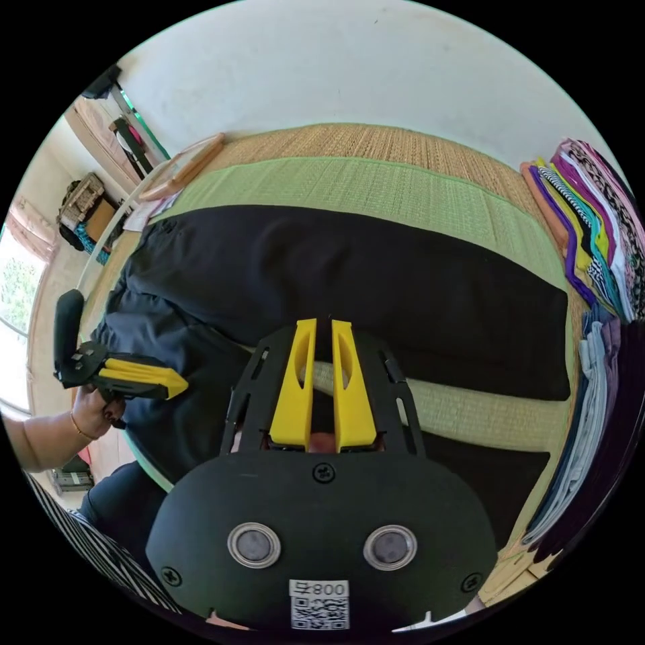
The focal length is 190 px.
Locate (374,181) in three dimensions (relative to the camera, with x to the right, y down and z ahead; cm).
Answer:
(10.9, -31.1, 31.7)

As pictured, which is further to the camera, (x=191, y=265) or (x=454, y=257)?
(x=191, y=265)

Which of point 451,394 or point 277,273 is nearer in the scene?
point 451,394

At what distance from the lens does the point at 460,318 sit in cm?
21.4

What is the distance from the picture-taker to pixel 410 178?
1.005ft

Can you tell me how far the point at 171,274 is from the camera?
328 mm

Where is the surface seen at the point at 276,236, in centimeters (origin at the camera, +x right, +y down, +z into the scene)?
(-8.2, -16.3, 30.3)

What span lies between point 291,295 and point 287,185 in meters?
0.29

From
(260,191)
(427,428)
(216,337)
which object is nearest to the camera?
(427,428)

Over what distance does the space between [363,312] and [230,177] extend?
1.896ft

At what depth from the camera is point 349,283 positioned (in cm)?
25.7

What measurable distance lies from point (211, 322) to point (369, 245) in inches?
11.04

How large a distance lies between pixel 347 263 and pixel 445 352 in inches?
7.27

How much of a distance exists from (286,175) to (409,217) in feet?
1.02

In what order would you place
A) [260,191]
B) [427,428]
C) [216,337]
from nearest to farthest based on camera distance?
[427,428] < [216,337] < [260,191]

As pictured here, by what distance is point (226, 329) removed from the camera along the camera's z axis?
10.62 inches

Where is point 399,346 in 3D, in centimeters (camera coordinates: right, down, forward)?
(9.6, 2.3, 22.4)

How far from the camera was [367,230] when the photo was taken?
0.28m

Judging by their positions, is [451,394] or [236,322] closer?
[451,394]

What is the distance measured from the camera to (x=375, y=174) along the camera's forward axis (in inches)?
12.69

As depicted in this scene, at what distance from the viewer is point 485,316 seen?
0.21 m

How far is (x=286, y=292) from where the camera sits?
0.883 feet

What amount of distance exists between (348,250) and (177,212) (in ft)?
1.95
